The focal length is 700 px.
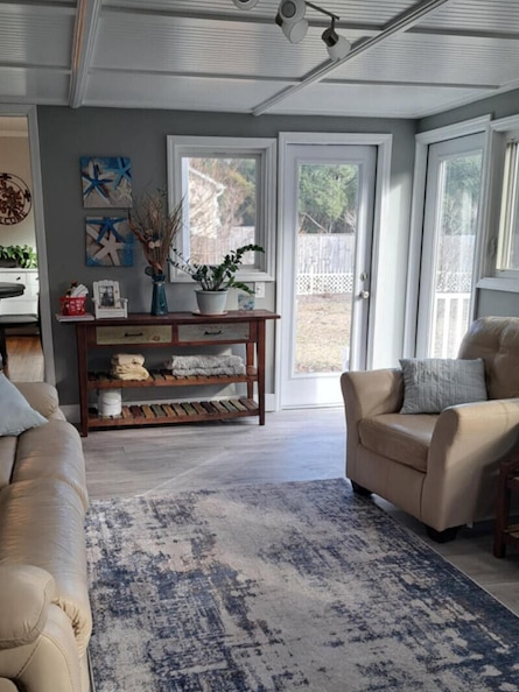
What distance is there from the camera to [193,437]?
4845mm

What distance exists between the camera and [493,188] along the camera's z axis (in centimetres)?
472

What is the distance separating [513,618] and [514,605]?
113 millimetres

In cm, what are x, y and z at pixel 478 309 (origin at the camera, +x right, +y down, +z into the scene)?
(151, -25, 492)

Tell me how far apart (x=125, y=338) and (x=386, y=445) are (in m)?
2.22

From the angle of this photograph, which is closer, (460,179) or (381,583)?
(381,583)

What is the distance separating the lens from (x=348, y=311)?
18.9ft

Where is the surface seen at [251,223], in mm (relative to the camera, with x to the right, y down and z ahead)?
(-68, -944, 5442)

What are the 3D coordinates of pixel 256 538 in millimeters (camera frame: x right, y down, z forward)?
(-16, 894, 3172)

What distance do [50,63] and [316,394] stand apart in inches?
127

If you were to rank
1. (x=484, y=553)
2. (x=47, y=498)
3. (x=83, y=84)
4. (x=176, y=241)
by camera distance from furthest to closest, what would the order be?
(x=176, y=241) → (x=83, y=84) → (x=484, y=553) → (x=47, y=498)

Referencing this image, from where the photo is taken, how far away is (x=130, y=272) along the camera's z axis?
5.12 meters

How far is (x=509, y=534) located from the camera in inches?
119

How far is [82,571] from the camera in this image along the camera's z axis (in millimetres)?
1999

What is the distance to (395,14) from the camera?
2.98m

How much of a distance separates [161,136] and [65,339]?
1619 millimetres

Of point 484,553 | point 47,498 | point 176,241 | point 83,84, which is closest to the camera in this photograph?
point 47,498

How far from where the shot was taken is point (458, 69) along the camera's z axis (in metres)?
4.03

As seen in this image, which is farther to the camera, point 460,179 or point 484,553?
point 460,179

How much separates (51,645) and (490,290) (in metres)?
3.97

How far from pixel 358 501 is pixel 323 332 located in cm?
226

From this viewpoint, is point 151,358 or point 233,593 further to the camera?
point 151,358

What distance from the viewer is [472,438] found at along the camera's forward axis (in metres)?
3.08
